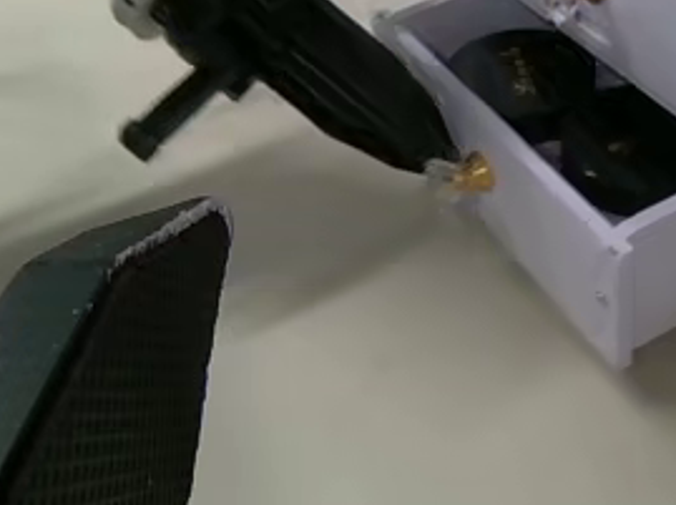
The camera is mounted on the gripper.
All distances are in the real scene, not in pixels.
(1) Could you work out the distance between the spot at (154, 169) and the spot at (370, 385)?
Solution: ~14.3 cm
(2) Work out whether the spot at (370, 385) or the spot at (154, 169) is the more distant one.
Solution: The spot at (154, 169)
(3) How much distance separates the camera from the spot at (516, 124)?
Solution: ~32.5 cm
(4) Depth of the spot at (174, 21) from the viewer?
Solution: ~30.7 cm
